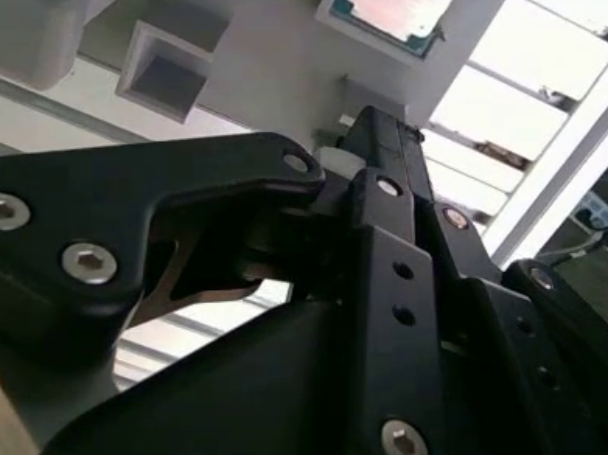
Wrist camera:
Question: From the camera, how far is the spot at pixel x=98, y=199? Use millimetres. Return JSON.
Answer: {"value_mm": 82}

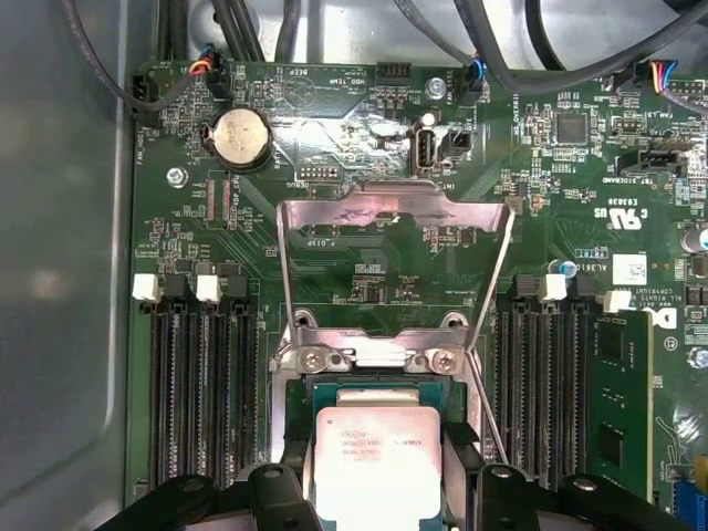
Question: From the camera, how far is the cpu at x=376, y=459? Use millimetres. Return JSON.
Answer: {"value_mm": 144}

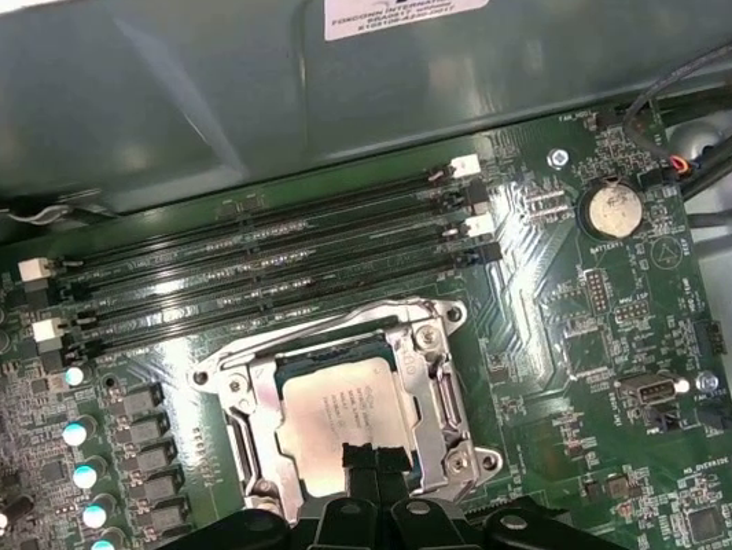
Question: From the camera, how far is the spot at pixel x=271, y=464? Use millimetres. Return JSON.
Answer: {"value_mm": 192}

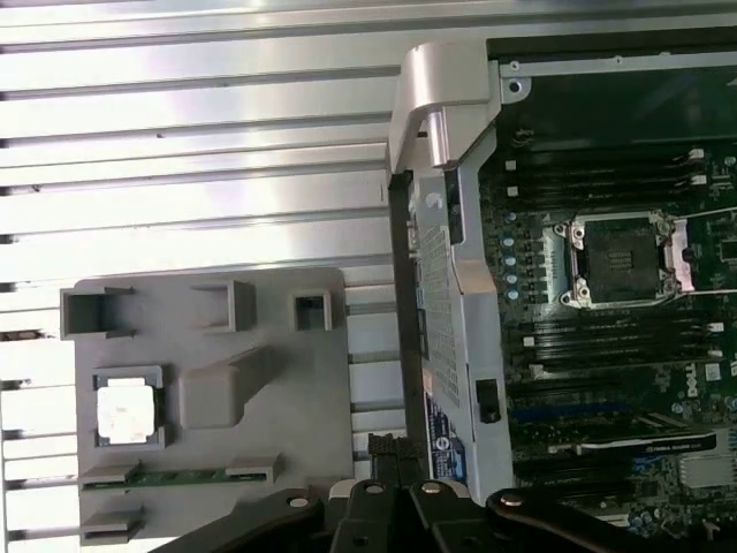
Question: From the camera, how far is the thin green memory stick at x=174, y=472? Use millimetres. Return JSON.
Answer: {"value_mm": 356}

